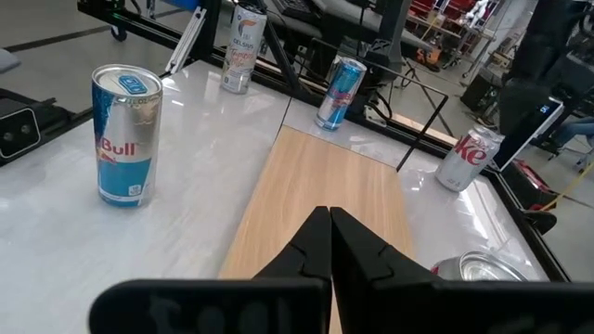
Input: Looking from the camera, should the label 'the blue-and-silver can located at (351,70) is on the left of the slim can located at (473,152)' be rejected?
Output: no
Input: After releasing the slim can located at (473,152), which way in the camera image should the wrist move to get to the blue-and-silver can located at (351,70), left or right?
Output: left
